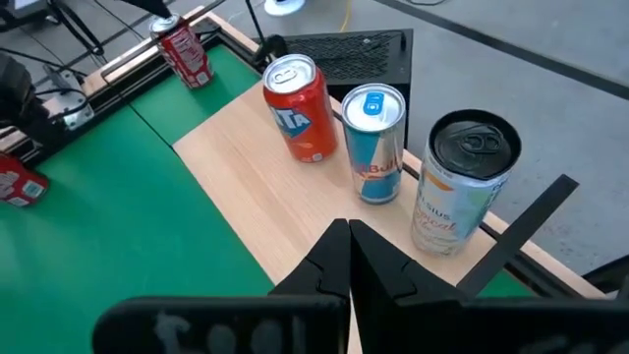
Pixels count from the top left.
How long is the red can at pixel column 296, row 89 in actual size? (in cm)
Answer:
around 12.7 cm
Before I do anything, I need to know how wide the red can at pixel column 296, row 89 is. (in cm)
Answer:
around 6.1 cm
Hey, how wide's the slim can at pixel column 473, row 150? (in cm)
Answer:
around 5.2 cm
